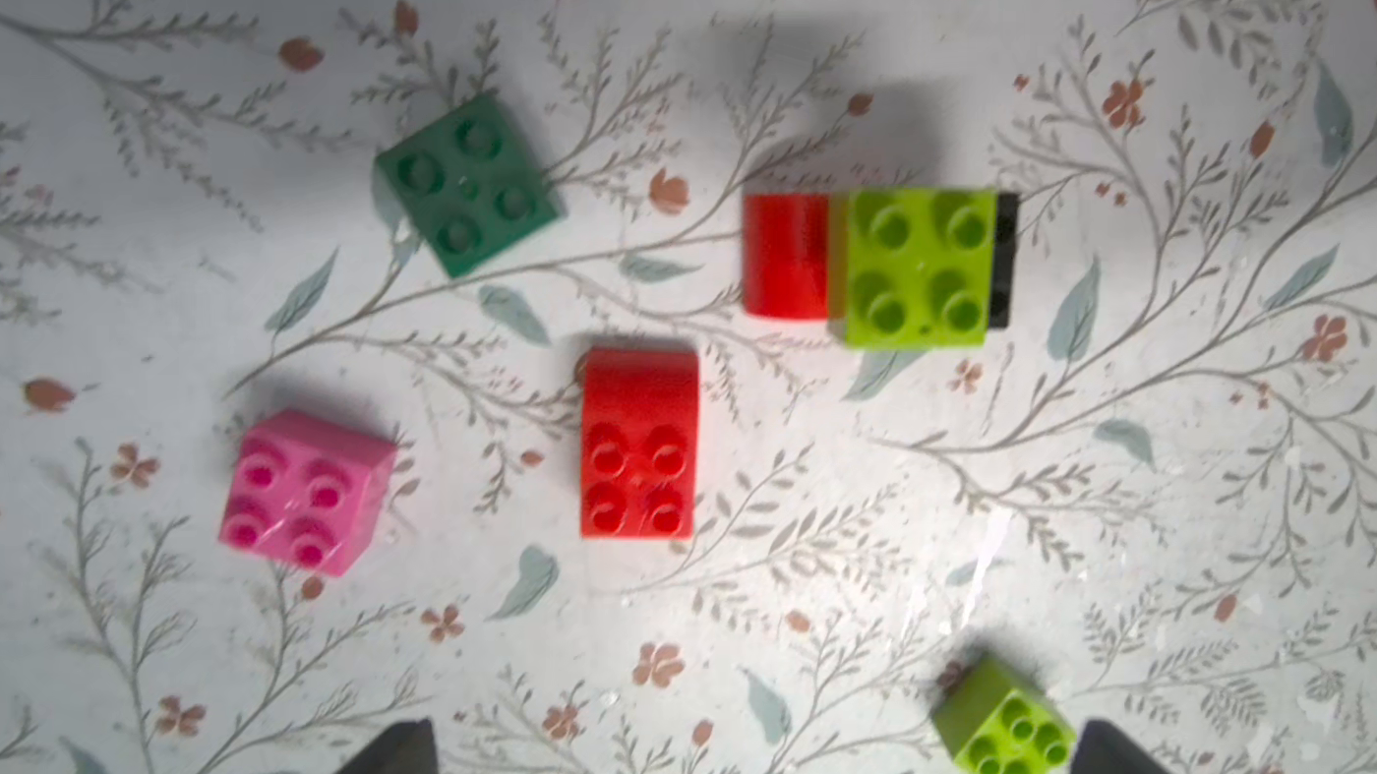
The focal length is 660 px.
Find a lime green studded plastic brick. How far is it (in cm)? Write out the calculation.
Position in the image: (1005, 735)
Endpoints: (969, 772), (1037, 694)
Span in pixels = √((1037 - 969)² + (772 - 694)²) = 103 px
True span ≈ 3.2 cm
Distance from the camera = focal length × true span / span in pixels = 660 × 3.2 / 103 = 20.5 cm
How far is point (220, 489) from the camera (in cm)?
18.7
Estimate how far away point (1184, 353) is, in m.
0.214
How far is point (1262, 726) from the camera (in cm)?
25.2
